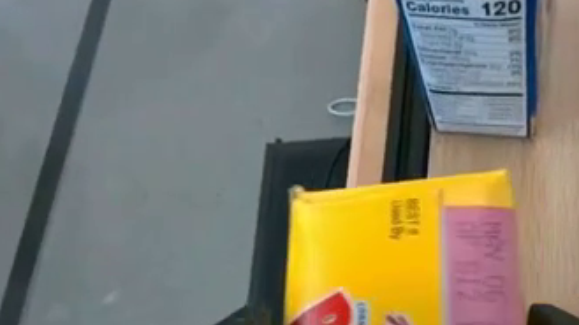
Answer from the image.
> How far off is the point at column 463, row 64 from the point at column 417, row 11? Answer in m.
A straight line from the point at column 417, row 11 to the point at column 463, row 64 would be 0.027 metres long.
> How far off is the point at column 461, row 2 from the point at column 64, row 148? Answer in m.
A straight line from the point at column 64, row 148 to the point at column 461, row 2 would be 1.583 metres long.
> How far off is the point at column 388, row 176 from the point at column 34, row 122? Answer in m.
A straight line from the point at column 34, row 122 to the point at column 388, row 176 would be 1.621 metres long.
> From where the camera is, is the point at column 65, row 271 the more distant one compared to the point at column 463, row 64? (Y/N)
Y.
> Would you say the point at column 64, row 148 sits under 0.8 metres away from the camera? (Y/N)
N.
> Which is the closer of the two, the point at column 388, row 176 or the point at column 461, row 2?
When the point at column 388, row 176 and the point at column 461, row 2 are compared by distance to the camera, the closer is the point at column 461, row 2.
